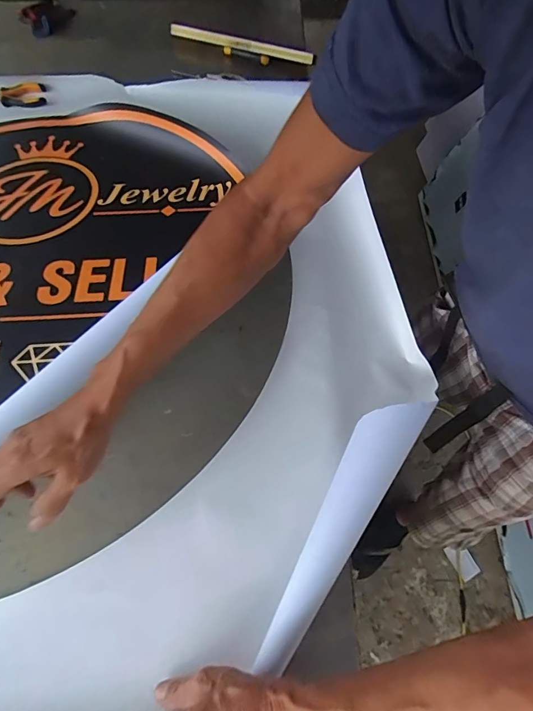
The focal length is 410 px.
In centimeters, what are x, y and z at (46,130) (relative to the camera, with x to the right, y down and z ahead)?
(-46.1, -47.5, 85.3)

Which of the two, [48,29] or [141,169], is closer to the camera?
[141,169]

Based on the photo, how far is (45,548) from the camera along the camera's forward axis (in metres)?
0.486

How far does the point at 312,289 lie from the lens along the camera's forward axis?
1.972 ft

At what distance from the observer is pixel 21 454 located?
371mm

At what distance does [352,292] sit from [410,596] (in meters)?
0.916

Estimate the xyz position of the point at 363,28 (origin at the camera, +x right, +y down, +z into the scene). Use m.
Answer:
(0.059, -0.196, 0.229)

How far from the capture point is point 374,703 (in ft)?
1.028

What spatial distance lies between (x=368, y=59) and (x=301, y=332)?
1.280 feet

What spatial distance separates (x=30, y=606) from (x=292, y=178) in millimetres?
494

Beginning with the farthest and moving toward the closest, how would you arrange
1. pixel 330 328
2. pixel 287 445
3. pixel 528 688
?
1. pixel 330 328
2. pixel 287 445
3. pixel 528 688

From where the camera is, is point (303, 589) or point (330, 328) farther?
point (330, 328)

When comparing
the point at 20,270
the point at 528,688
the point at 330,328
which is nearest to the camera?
the point at 528,688

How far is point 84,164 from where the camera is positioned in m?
0.806

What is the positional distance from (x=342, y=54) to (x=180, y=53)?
3.233 feet

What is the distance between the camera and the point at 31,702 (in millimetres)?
421

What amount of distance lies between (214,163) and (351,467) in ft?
1.989

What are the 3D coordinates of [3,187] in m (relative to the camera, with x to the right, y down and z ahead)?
(-0.483, -0.311, 0.758)

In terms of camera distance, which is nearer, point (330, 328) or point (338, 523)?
point (338, 523)

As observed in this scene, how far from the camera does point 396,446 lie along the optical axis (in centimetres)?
47.8

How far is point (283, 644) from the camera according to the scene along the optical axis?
407 mm

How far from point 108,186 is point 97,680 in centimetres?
73.3

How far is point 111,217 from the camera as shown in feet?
2.422
